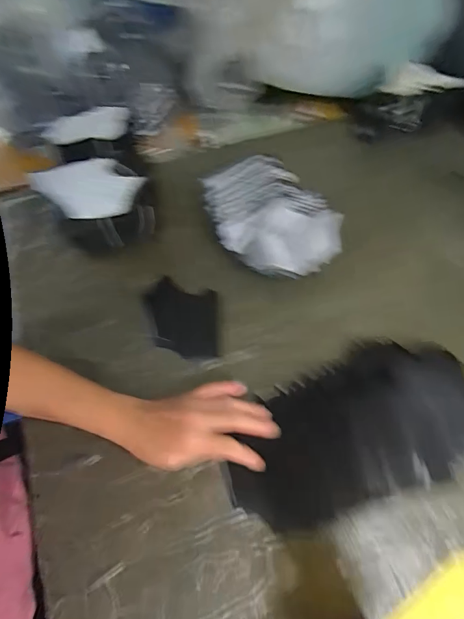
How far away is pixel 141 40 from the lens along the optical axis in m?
0.701

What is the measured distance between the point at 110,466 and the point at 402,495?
0.308 metres

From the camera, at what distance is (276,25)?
54.5cm

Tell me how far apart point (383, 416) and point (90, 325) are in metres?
0.376

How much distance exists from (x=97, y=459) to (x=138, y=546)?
96mm

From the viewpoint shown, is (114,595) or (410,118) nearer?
(114,595)

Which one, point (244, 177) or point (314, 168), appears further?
point (314, 168)

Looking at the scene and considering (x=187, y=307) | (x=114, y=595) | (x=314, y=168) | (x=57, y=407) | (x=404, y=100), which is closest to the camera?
(x=114, y=595)

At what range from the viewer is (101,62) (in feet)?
2.133

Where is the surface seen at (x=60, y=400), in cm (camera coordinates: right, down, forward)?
(-18.2, 9.7, 40.1)

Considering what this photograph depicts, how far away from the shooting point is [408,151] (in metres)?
0.718

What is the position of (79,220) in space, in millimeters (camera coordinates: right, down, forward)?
(-192, -112, 477)

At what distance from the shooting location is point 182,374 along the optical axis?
0.465 meters

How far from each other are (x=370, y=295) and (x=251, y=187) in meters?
0.225

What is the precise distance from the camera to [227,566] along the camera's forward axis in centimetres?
36.6

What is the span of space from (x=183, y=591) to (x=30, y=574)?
17.0 centimetres

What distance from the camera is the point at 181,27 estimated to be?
2.337ft

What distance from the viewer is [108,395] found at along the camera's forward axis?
1.348ft

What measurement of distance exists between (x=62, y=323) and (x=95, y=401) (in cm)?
15.0

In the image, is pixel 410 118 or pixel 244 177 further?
pixel 410 118

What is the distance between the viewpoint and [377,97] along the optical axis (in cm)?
65.1

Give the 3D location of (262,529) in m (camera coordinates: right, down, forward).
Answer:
(0.031, 0.222, 0.383)

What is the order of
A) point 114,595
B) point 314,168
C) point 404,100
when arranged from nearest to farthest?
1. point 114,595
2. point 404,100
3. point 314,168
